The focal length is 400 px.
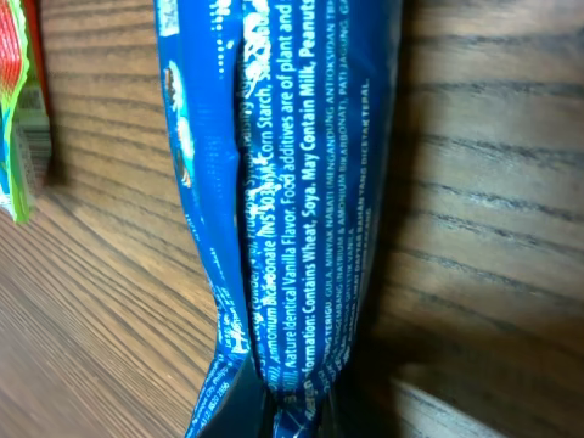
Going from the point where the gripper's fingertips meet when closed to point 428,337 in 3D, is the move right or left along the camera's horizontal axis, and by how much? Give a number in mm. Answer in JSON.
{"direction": "right", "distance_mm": 30}

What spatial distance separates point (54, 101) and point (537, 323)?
0.620ft

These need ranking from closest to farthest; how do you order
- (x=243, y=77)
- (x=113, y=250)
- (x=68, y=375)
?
(x=243, y=77), (x=113, y=250), (x=68, y=375)

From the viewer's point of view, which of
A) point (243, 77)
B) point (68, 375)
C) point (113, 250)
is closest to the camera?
point (243, 77)

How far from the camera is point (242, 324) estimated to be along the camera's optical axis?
0.077 m

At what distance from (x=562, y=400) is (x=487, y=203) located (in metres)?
0.041

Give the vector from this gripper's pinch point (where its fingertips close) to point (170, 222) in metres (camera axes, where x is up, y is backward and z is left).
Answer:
(0.033, -0.041, 0.043)

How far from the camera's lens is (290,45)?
2.36 inches

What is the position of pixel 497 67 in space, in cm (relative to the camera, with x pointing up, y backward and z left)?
(2.8, -7.2, -3.8)

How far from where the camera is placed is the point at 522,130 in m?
0.072

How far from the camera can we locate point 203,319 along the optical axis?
0.135 meters

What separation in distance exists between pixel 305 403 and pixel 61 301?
16.8 centimetres

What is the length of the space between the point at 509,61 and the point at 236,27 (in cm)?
4.9

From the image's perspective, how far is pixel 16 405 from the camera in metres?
0.268

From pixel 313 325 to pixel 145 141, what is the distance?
0.313 ft

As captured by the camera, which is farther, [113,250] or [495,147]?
[113,250]

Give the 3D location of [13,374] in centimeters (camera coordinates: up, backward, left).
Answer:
(-10.2, -26.0, 18.2)

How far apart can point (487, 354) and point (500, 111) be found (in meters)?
0.050

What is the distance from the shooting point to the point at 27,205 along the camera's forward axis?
0.162 metres

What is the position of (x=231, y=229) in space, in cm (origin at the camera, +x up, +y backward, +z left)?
(-0.2, -7.0, 1.1)

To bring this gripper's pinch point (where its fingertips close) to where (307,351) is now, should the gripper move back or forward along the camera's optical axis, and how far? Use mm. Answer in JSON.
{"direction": "back", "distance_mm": 20}

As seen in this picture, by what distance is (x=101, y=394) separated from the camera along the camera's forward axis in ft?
0.626

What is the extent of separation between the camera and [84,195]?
0.166 metres

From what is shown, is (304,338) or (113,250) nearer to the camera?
(304,338)

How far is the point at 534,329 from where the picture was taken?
0.076m

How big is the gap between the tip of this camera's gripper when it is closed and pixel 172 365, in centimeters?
7.7

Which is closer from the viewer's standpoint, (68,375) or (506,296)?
(506,296)
